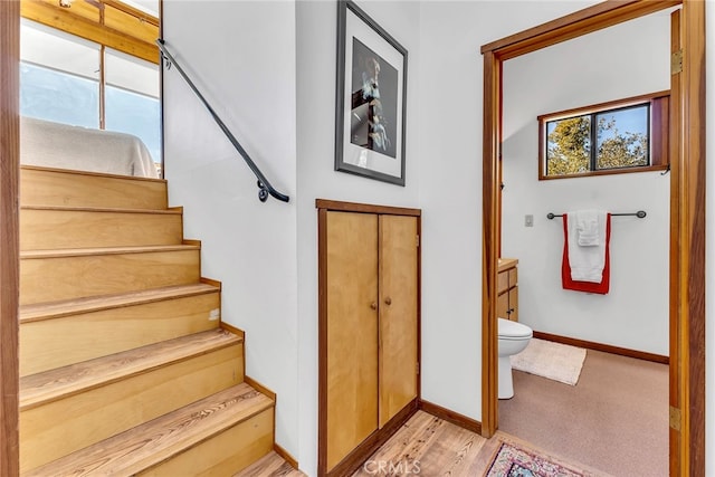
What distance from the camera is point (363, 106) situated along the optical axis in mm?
1562

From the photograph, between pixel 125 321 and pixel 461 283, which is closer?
pixel 125 321

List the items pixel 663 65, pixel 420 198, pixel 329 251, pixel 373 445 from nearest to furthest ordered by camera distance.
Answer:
pixel 329 251
pixel 373 445
pixel 420 198
pixel 663 65

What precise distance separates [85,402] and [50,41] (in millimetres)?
4732

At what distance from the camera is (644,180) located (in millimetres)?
2670

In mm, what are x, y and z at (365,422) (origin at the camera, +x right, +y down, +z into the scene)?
(40, 883, 1564)

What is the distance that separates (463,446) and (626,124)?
9.54 ft

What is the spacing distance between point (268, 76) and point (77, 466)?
5.15 ft

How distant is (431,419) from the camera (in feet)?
6.08

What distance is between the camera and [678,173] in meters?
1.21

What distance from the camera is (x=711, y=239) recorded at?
1.14 meters

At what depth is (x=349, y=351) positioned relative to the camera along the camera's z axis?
147cm

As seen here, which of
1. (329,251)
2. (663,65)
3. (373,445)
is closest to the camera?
(329,251)

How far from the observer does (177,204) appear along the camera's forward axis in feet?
7.04

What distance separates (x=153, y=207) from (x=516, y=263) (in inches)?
115

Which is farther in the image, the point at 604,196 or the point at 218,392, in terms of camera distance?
the point at 604,196

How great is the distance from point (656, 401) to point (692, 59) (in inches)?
78.8

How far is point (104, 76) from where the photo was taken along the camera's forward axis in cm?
415

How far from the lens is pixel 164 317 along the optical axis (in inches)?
59.7

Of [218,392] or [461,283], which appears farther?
[461,283]

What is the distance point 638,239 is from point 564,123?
122 centimetres

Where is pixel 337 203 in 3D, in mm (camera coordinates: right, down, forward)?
(-84, -148, 1395)

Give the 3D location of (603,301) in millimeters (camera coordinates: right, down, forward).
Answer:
(2159, 548, 2861)
